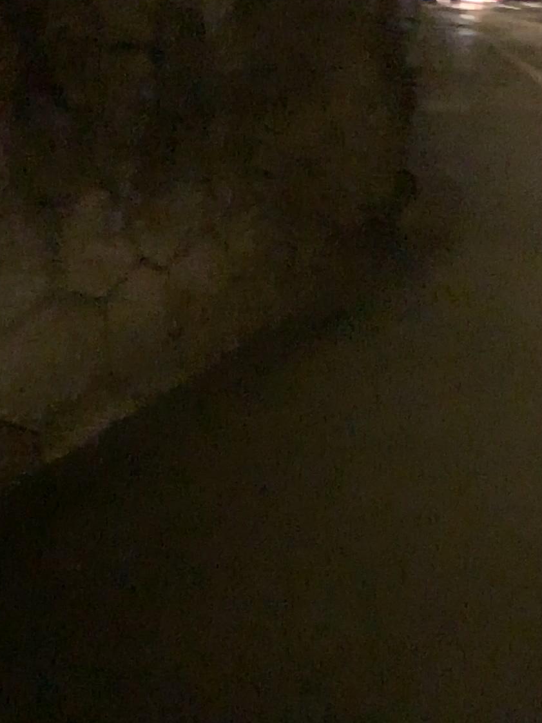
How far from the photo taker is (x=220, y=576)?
2638 mm

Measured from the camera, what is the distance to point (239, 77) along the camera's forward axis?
4.04 meters

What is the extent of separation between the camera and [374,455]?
10.9 ft

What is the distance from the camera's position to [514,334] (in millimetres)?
4458

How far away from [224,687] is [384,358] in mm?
2150

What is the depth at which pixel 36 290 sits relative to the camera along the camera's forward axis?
308 cm

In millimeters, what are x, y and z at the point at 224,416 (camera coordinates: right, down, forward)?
(-160, 194, 3611)

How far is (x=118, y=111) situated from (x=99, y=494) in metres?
1.20

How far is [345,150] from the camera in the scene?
4.86 meters

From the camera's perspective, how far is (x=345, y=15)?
182 inches

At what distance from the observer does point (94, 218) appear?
3.28 metres

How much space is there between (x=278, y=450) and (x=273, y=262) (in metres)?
1.37

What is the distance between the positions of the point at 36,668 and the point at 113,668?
0.17 metres

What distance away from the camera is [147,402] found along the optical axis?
372cm

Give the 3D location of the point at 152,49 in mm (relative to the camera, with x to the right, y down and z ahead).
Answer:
(-390, -1032, 3418)

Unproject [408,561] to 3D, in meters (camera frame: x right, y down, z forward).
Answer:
(0.37, 0.53, 2.70)
